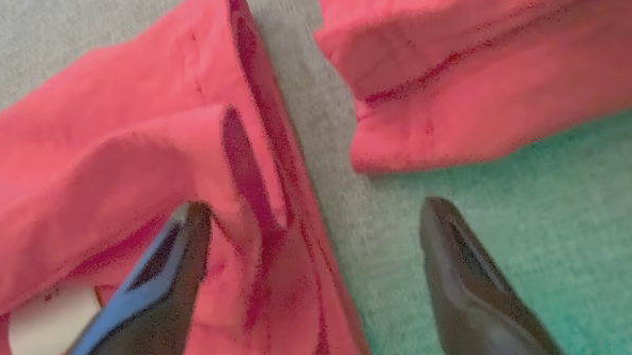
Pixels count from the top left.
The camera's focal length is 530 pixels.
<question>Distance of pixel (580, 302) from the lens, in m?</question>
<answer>0.107m</answer>
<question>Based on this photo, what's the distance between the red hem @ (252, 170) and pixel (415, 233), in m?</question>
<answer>0.040m</answer>
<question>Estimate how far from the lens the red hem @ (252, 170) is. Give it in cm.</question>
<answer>11.7cm</answer>
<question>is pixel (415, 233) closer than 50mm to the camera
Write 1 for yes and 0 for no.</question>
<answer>0</answer>
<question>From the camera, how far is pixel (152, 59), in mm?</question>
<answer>150mm</answer>
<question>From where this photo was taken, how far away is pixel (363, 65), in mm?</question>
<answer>115mm</answer>
